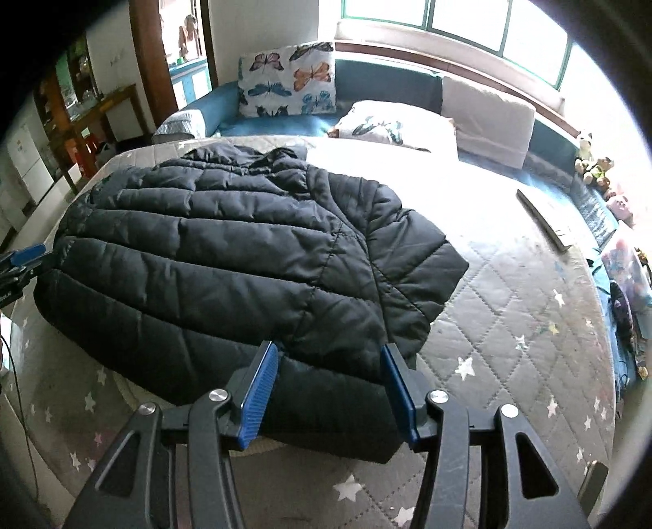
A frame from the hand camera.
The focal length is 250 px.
<question>Let me check the distance from the point at (251, 86) to the point at (148, 394). (Unit: metres) Round it.</question>
<answer>around 1.63m</answer>
<question>Between the point at (148, 394) and the point at (353, 442), which is at greater depth?</question>
<answer>the point at (148, 394)</answer>
<question>Please report how much more distance separates the camera from the point at (251, 86) than from the point at (144, 256). (Unit: metres) Round it.</question>
<answer>around 0.96m</answer>
<question>I'd like to know the distance between the point at (156, 288) and the point at (144, 256). (Unit: metres) Round it.</question>
<answer>around 0.04m</answer>
<question>Any idea how far the point at (353, 442) is from the point at (156, 333)? (Unit: metres) Round it.</question>
<answer>around 0.15m</answer>
<question>How far from the camera would you say the point at (156, 333) is? (Unit: metres) Round it.</question>
<answer>around 0.14m</answer>
<question>From the camera, how far is the point at (156, 288)? (Unit: metres) Round it.</question>
<answer>around 0.15m</answer>
